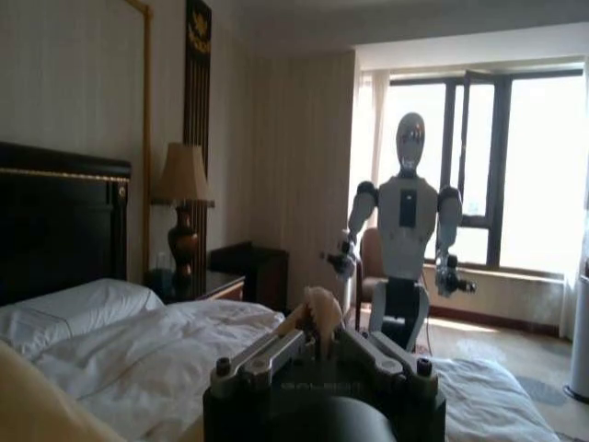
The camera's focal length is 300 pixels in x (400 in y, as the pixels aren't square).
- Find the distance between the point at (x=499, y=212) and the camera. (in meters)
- 3.806 m
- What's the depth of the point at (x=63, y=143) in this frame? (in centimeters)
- 156.1 cm
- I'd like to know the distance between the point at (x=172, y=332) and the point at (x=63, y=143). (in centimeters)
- 106.5 cm
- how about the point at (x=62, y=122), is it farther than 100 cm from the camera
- yes
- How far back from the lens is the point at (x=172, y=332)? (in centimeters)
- 115.2 cm
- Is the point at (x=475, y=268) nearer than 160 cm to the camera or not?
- no
